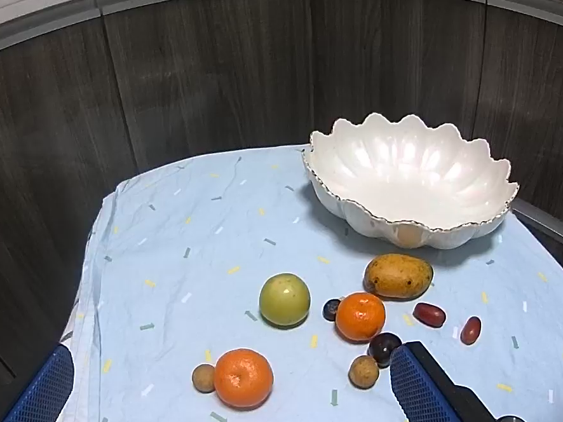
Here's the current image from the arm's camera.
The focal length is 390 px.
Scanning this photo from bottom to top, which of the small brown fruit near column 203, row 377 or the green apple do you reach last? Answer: the green apple
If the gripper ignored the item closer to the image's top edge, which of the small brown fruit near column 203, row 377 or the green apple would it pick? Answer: the small brown fruit
